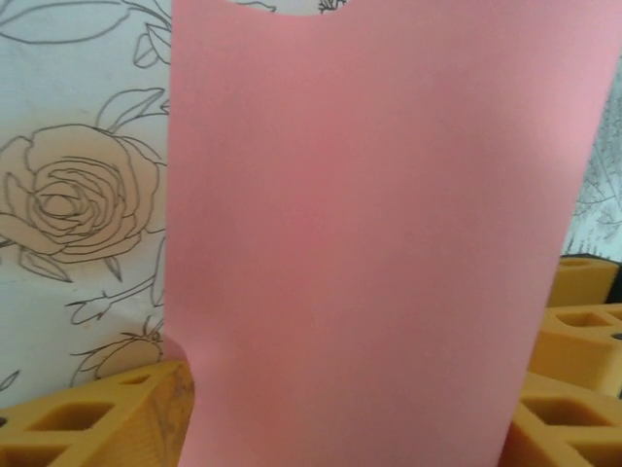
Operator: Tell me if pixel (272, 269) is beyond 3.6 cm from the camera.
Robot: Yes.
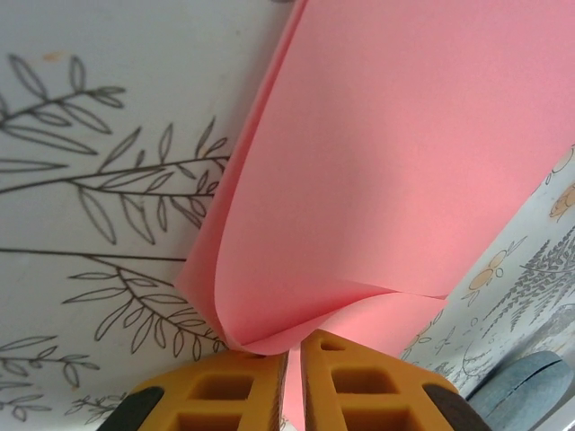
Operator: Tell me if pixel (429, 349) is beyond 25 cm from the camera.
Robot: No.
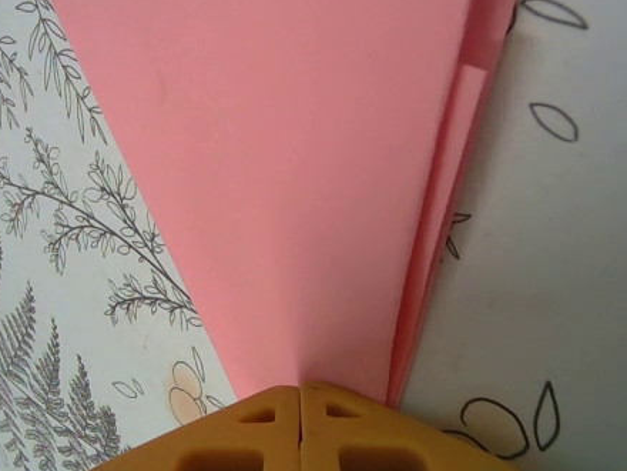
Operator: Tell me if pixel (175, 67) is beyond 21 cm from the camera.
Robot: No.
